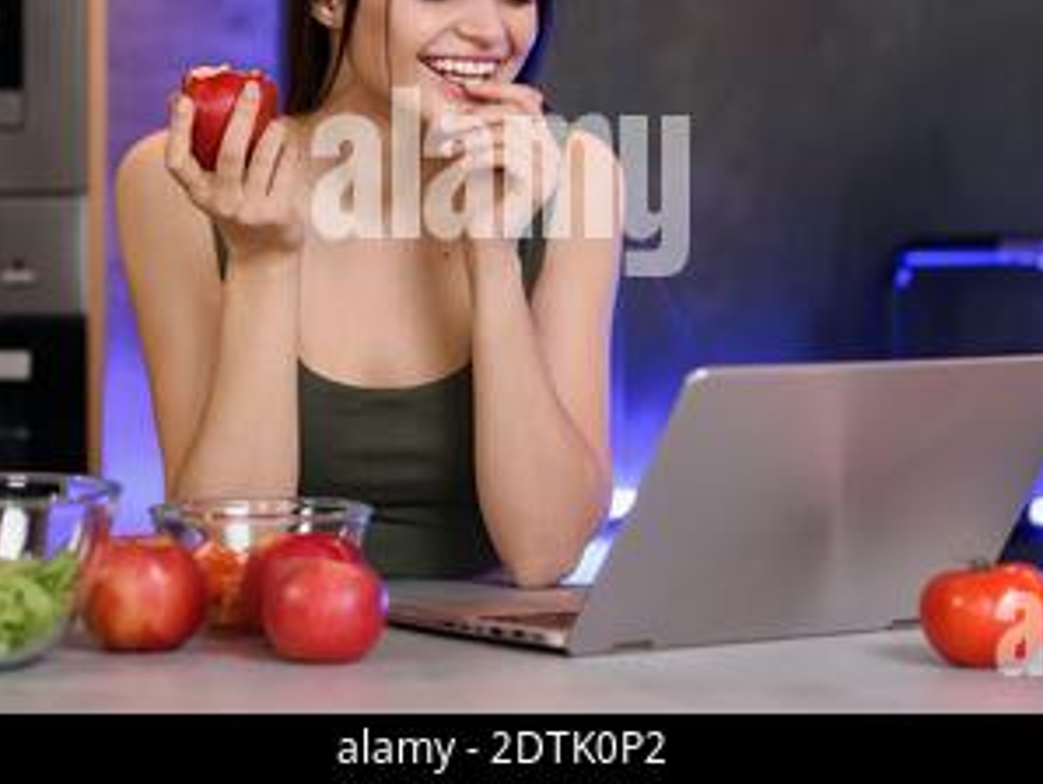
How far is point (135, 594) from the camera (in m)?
2.212
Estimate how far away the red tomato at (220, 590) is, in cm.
228.7
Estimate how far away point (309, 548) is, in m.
2.257
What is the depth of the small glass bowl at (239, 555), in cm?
230.8
